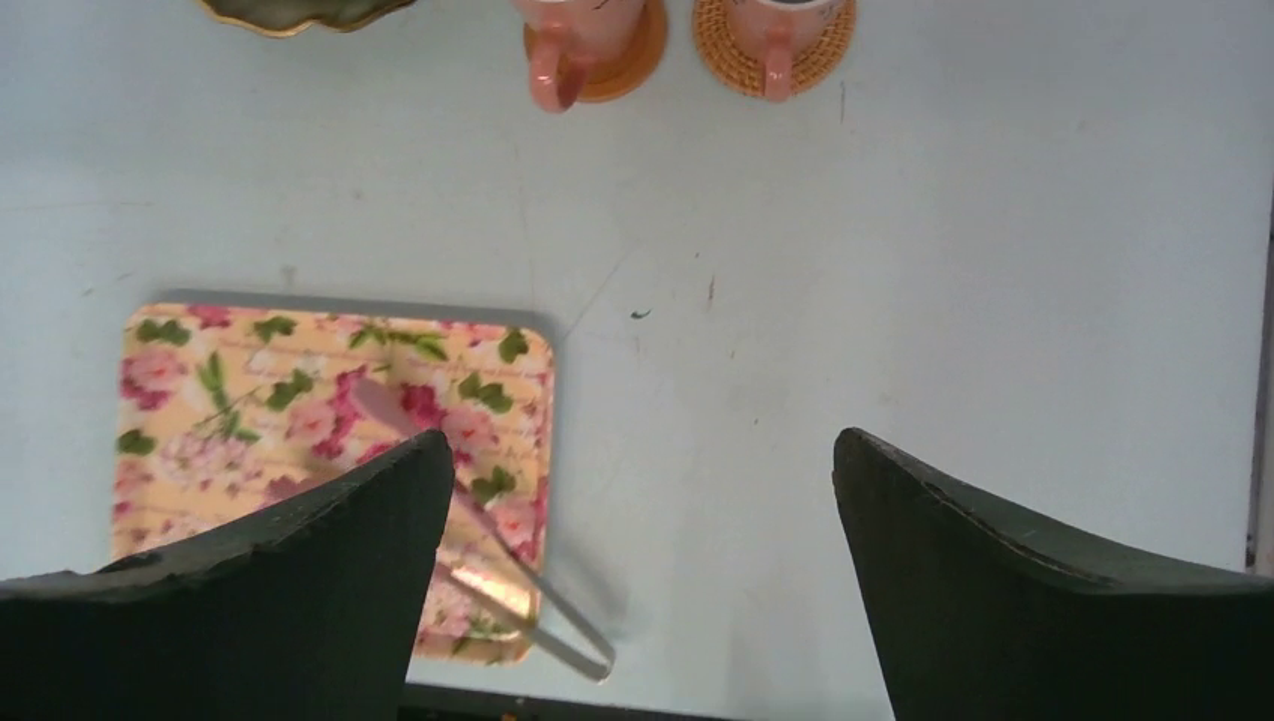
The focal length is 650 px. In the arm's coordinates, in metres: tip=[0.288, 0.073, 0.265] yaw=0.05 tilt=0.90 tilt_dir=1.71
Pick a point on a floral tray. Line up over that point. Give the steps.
Floral tray: at (245, 428)
Spot straight below the gripper: (693, 394)
Error right in the picture ≈ -0.299 m
Error up in the picture ≈ -0.022 m
Picture right, in the arm's axes = (cos(yaw), sin(yaw)) = (cos(0.05), sin(0.05)) = (0.999, 0.050)
Picture up, in the arm's axes = (-sin(yaw), cos(yaw)) = (-0.050, 0.999)
Move = error right × picture right + error up × picture up = -0.299 × (0.999, 0.050) + (-0.022) × (-0.050, 0.999) = (-0.298, -0.037) m
Goal = tip + move = (0.288, 0.073) + (-0.298, -0.037) = (-0.010, 0.036) m
Distance to move = √((-0.298)² + (-0.037)²) = 0.300 m
Lined up before moving (within 0.02 m)? 0.300 ≥ 0.02, so no
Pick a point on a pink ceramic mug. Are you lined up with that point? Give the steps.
Pink ceramic mug: at (582, 29)
Spot straight below the gripper: (693, 394)
Error right in the picture ≈ -0.050 m
Error up in the picture ≈ 0.188 m
Picture right, in the arm's axes = (cos(yaw), sin(yaw)) = (cos(0.05), sin(0.05)) = (0.999, 0.050)
Picture up, in the arm's axes = (-sin(yaw), cos(yaw)) = (-0.050, 0.999)
Move = error right × picture right + error up × picture up = -0.050 × (0.999, 0.050) + 0.188 × (-0.050, 0.999) = (-0.059, 0.185) m
Goal = tip + move = (0.288, 0.073) + (-0.059, 0.185) = (0.229, 0.258) m
Distance to move = √((-0.059)² + 0.185²) = 0.194 m
Lined up (within 0.02 m)? 0.194 ≥ 0.02, so no
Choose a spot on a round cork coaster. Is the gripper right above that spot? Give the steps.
Round cork coaster: at (732, 66)
Spot straight below the gripper: (693, 394)
Error right in the picture ≈ 0.027 m
Error up in the picture ≈ 0.203 m
Picture right, in the arm's axes = (cos(yaw), sin(yaw)) = (cos(0.05), sin(0.05)) = (0.999, 0.050)
Picture up, in the arm's axes = (-sin(yaw), cos(yaw)) = (-0.050, 0.999)
Move = error right × picture right + error up × picture up = 0.027 × (0.999, 0.050) + 0.203 × (-0.050, 0.999) = (0.017, 0.204) m
Goal = tip + move = (0.288, 0.073) + (0.017, 0.204) = (0.305, 0.277) m
Distance to move = √(0.017² + 0.204²) = 0.205 m
Lined up (within 0.02 m)? 0.205 ≥ 0.02, so no
